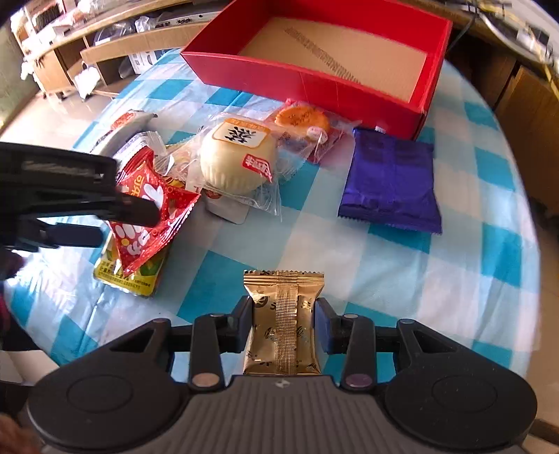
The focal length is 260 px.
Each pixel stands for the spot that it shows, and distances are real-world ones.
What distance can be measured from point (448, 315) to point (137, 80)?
0.530 m

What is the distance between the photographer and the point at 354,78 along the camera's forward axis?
9.98 inches

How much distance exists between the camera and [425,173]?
180 millimetres

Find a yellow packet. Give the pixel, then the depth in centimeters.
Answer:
(129,283), 17.5 centimeters

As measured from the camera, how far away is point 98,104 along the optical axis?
81.2cm

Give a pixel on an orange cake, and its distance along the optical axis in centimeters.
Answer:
[300,116], 22.3 centimeters

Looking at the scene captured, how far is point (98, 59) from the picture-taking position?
18.87 inches

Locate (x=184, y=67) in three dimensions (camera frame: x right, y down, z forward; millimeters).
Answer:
(-159, -286, 333)

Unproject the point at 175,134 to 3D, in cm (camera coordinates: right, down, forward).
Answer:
(-11.7, -12.1, 25.4)

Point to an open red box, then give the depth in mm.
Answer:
(297, 83), 219 mm

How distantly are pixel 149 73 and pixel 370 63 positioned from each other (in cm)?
36.1

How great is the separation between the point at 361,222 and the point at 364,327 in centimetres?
12.8

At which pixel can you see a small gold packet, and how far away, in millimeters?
[283,314], 129 millimeters

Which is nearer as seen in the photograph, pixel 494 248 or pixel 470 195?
pixel 494 248

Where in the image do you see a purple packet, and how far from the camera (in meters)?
(391,178), 0.181 meters

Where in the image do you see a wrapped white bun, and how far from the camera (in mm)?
(237, 163), 164 mm

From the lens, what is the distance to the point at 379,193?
17.7 centimetres

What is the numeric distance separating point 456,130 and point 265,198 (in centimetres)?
25.7

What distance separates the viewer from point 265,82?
0.781ft

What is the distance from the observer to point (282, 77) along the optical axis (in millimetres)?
218

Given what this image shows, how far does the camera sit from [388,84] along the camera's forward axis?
243 millimetres

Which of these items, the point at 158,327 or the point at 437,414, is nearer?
the point at 437,414
